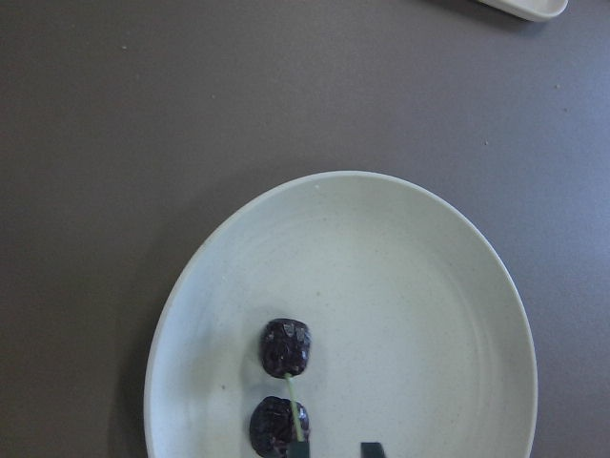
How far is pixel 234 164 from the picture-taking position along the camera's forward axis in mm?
239

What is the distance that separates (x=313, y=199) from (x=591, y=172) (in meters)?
0.238

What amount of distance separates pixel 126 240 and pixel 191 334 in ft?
0.179

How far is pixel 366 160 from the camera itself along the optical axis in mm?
268

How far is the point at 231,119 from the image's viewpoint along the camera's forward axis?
0.243 metres

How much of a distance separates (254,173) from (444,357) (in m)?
0.151

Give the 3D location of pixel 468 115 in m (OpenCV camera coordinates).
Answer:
(0.111, -0.079, 0.302)

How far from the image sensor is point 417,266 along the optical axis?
259 mm

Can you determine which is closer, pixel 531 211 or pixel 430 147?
pixel 430 147

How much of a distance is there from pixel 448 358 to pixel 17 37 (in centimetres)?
28.1

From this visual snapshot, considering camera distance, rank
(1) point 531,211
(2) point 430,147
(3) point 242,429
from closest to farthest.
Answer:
(3) point 242,429 < (2) point 430,147 < (1) point 531,211

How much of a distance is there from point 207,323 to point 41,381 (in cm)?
7.3

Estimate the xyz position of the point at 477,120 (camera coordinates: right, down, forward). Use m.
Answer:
(0.118, -0.076, 0.304)

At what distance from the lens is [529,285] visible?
0.967 ft

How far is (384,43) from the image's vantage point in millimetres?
290

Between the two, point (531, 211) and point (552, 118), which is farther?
point (552, 118)

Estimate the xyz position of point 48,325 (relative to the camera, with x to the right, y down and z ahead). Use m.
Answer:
(-0.114, 0.042, 0.196)

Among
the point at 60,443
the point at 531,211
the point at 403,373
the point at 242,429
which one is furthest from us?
the point at 531,211

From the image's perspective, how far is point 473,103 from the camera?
12.03 inches

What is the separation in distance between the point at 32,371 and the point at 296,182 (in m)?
0.145

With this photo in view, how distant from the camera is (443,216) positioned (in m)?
0.247

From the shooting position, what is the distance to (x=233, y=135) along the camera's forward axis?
0.792 ft
